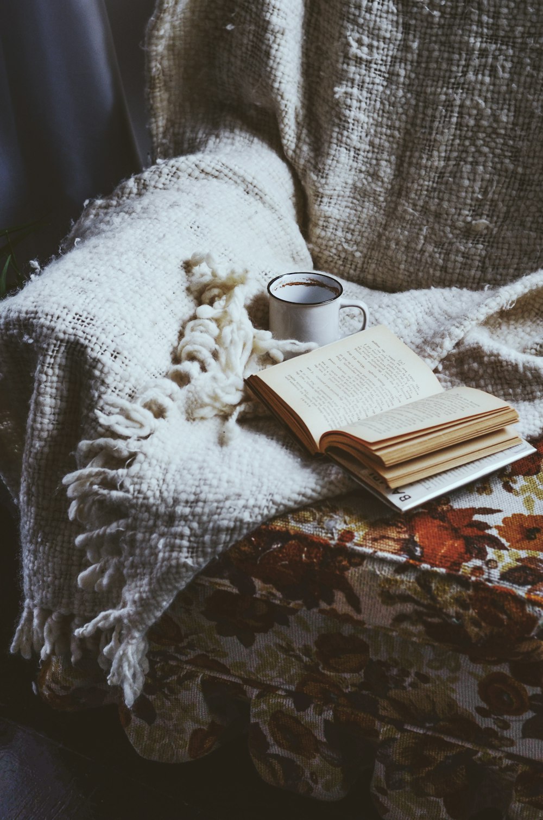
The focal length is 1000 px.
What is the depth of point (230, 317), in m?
1.011
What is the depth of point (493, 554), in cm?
85.7
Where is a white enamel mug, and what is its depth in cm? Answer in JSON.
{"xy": [308, 307], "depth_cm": 101.4}
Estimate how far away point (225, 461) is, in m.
0.914
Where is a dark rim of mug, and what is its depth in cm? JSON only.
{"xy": [305, 275], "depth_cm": 107.5}
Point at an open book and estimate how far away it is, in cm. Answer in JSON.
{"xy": [385, 411], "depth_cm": 96.2}
